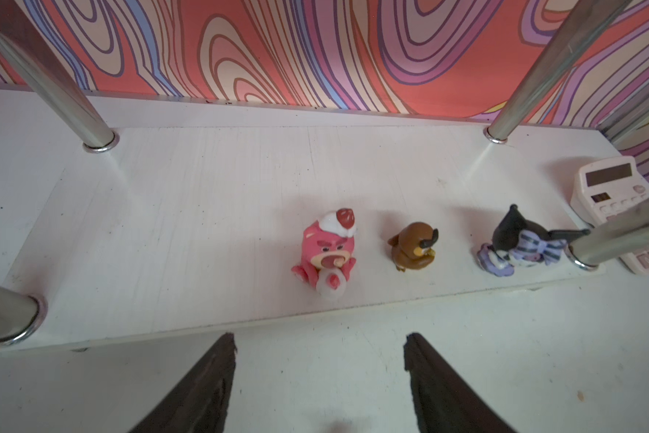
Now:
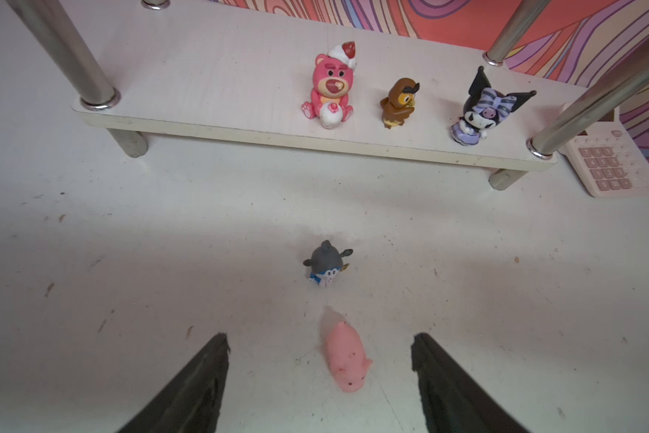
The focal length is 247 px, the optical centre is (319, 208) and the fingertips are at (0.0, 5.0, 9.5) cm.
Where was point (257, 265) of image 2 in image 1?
out of view
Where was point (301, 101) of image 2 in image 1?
[290, 260]
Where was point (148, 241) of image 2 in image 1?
out of view
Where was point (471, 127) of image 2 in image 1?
[506, 263]
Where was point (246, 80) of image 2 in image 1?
[218, 236]
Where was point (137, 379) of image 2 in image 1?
out of view
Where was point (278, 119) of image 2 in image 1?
[263, 289]
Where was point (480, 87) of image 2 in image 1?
[515, 225]
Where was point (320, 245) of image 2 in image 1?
out of view
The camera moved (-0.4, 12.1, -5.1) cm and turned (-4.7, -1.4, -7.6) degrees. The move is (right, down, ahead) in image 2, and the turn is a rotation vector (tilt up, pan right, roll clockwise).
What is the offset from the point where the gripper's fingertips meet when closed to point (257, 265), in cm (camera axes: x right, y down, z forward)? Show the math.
In image 1: out of view, so can't triangulate
Estimated depth: about 24.2 cm
Right of the camera: about -6.1 cm
Down from the camera: about 5.2 cm
Offset = (right, down, depth) - fingertips = (-6.1, 5.2, 24.2) - (0.0, 5.0, 9.5) = (-6.1, 0.2, 14.7) cm
If I closed now, would that point be between the fingertips? no
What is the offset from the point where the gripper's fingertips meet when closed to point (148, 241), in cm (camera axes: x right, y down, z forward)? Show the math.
In image 1: out of view, so can't triangulate
Estimated depth: about 23.6 cm
Right of the camera: about -16.4 cm
Down from the camera: about 3.0 cm
Offset = (right, down, depth) - fingertips = (-16.4, 3.0, 23.6) - (0.0, 5.0, 9.5) = (-16.4, -2.0, 14.1) cm
If I closed now, would that point be between the fingertips? no
